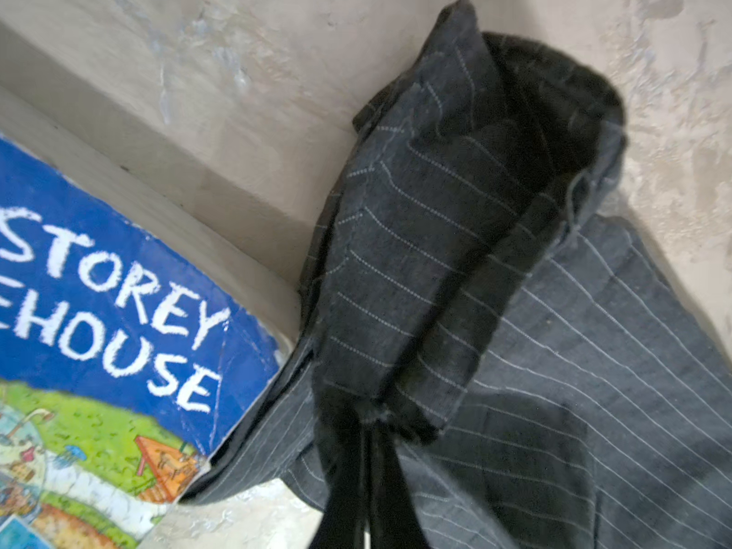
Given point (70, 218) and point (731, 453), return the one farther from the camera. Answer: The more distant is point (731, 453).
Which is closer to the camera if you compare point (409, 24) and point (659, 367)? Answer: Point (409, 24) sits closer.
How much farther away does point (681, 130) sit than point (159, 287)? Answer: The gap is 55 mm.
